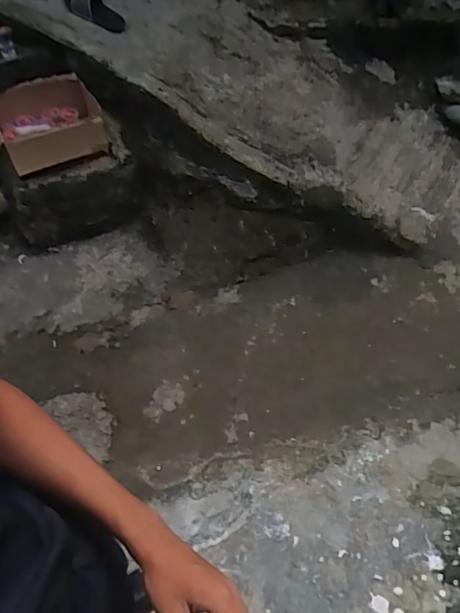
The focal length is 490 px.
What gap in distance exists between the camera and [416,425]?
1644mm

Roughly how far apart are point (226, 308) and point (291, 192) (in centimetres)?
49.3

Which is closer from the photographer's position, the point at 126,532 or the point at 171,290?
the point at 126,532

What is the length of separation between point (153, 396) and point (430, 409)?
953mm

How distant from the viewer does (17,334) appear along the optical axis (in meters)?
1.70

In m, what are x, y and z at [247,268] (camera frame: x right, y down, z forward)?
(0.067, -0.148, 1.883)

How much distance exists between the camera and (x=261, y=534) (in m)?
1.44

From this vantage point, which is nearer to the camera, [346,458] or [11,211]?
[346,458]

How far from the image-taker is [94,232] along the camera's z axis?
1792 millimetres

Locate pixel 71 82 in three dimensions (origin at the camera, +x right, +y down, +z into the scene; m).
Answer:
(-0.529, -0.750, 1.641)

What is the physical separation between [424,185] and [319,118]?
560 millimetres

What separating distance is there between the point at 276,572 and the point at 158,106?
4.912ft

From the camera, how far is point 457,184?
2.10m

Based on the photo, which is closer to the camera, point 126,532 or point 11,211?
point 126,532

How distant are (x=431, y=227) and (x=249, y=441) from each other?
1150 mm

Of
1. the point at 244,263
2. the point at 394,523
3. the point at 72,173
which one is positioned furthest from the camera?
the point at 244,263

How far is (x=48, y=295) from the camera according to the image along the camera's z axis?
1.77 meters

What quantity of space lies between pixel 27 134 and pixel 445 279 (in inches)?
64.06

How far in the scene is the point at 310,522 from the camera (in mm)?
1454

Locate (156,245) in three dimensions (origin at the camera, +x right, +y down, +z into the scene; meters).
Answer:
(-0.277, -0.227, 1.836)

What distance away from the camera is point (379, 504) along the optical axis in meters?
1.49

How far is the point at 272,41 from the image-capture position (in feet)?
5.99

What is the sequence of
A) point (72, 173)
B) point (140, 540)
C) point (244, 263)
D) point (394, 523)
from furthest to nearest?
1. point (244, 263)
2. point (72, 173)
3. point (394, 523)
4. point (140, 540)
